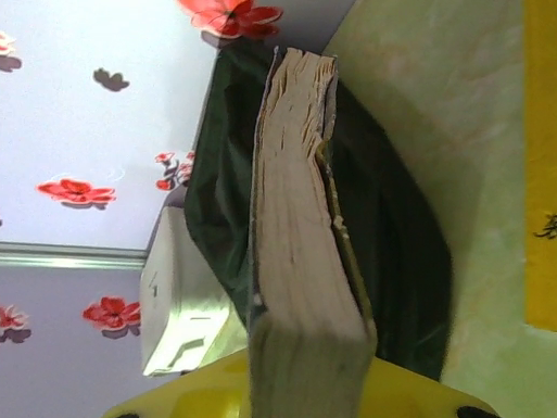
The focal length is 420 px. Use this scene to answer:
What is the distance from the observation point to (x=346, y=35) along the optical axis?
456mm

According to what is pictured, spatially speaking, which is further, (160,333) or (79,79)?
(160,333)

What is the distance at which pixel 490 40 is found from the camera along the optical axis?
0.951 ft

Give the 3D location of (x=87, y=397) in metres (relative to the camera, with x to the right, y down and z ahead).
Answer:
(-0.340, 0.337, 0.764)

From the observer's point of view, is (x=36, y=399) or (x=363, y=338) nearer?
(x=363, y=338)

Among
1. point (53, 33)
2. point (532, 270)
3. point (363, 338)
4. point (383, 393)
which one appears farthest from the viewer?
point (53, 33)

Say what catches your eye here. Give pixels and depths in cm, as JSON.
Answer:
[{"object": "bag", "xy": [405, 252], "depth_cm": 27.8}]

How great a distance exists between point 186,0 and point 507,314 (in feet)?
1.40

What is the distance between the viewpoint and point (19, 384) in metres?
0.73

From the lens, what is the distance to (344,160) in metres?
0.32

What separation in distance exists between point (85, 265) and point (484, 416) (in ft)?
3.04

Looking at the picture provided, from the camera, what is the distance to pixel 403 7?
14.78 inches

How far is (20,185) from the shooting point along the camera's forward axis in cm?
67.8

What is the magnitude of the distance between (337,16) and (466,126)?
0.855 feet

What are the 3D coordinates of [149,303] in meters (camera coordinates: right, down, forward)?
(-0.239, 0.175, 0.792)

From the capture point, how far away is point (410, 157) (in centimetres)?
35.0

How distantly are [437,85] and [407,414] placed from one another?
31.1 centimetres

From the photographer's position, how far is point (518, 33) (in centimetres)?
27.1
